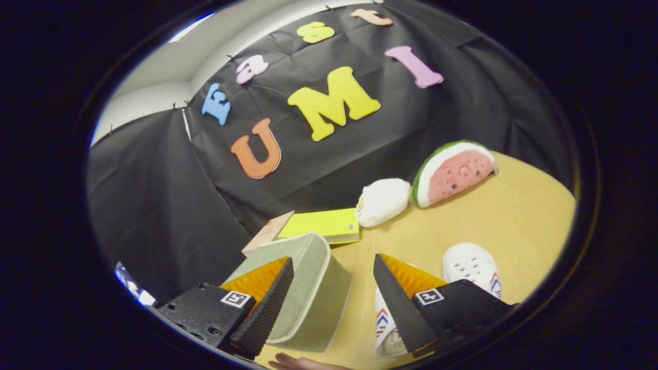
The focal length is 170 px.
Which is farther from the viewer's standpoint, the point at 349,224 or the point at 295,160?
the point at 295,160

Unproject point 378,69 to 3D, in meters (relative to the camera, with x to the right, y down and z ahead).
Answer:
(0.208, -0.635, 0.546)

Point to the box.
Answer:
(309,293)

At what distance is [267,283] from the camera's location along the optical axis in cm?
9.2

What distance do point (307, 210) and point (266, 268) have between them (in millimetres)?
772

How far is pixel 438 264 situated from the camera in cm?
23.1

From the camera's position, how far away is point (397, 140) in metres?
0.66

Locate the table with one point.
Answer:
[514,215]

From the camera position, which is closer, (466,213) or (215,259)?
(466,213)

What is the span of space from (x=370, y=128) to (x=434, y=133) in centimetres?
30.2

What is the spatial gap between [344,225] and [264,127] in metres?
0.70

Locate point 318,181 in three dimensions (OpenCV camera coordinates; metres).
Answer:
(-0.075, -0.043, 0.808)

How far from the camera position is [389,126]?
2.124 ft

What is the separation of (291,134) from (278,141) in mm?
84

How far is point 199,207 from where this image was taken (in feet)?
2.48

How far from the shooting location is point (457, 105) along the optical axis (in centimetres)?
51.0

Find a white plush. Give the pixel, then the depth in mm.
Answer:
[383, 201], 432 mm

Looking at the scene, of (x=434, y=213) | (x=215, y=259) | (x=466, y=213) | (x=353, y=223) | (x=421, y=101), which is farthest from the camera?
(x=215, y=259)

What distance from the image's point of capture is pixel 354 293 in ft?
0.85

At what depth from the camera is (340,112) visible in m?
0.67

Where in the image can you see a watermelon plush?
(455, 173)
